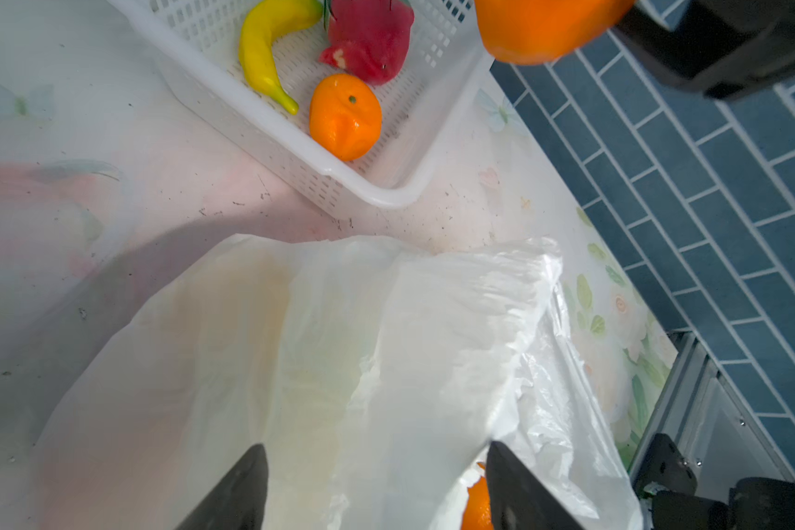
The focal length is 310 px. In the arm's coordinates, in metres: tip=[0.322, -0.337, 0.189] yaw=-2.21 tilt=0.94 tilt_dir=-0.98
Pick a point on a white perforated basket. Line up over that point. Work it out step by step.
White perforated basket: at (183, 9)
Where the gripper would land: (282, 425)
Gap right in the picture: about -0.122 m
Gap up in the picture: about 0.300 m
Picture right, in the arm's axes = (cos(yaw), sin(yaw)) = (cos(-2.21), sin(-2.21)) = (-0.597, -0.803)
Picture up, in the arm's axes = (-sin(yaw), cos(yaw)) = (0.803, -0.597)
Move = gap right * picture right + gap up * picture up = -0.122 * (-0.597, -0.803) + 0.300 * (0.803, -0.597) = (0.314, -0.081) m
New position = tip + move = (0.322, -0.337) + (0.314, -0.081) = (0.636, -0.418) m
Distance to move = sqrt(0.314^2 + (-0.081)^2) = 0.324 m
Lined up before moving (within 0.02 m)? 0.324 >= 0.02, so no
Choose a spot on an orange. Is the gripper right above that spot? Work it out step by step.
Orange: at (344, 110)
Where the gripper would land: (282, 425)
Gap right in the picture: about 0.017 m
Gap up in the picture: about 0.244 m
Picture right, in the arm's axes = (cos(yaw), sin(yaw)) = (cos(-2.21), sin(-2.21)) = (-0.597, -0.803)
Picture up, in the arm's axes = (-sin(yaw), cos(yaw)) = (0.803, -0.597)
Move = gap right * picture right + gap up * picture up = 0.017 * (-0.597, -0.803) + 0.244 * (0.803, -0.597) = (0.186, -0.159) m
New position = tip + move = (0.322, -0.337) + (0.186, -0.159) = (0.508, -0.496) m
Distance to move = sqrt(0.186^2 + (-0.159)^2) = 0.245 m
Lined up (within 0.02 m)? 0.245 >= 0.02, so no
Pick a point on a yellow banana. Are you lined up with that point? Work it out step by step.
Yellow banana: at (285, 13)
Where the gripper would land: (282, 425)
Gap right in the picture: about -0.044 m
Gap up in the picture: about 0.360 m
Picture right, in the arm's axes = (cos(yaw), sin(yaw)) = (cos(-2.21), sin(-2.21)) = (-0.597, -0.803)
Picture up, in the arm's axes = (-sin(yaw), cos(yaw)) = (0.803, -0.597)
Move = gap right * picture right + gap up * picture up = -0.044 * (-0.597, -0.803) + 0.360 * (0.803, -0.597) = (0.315, -0.180) m
New position = tip + move = (0.322, -0.337) + (0.315, -0.180) = (0.637, -0.517) m
Distance to move = sqrt(0.315^2 + (-0.180)^2) = 0.363 m
Lined up (within 0.02 m)? 0.363 >= 0.02, so no
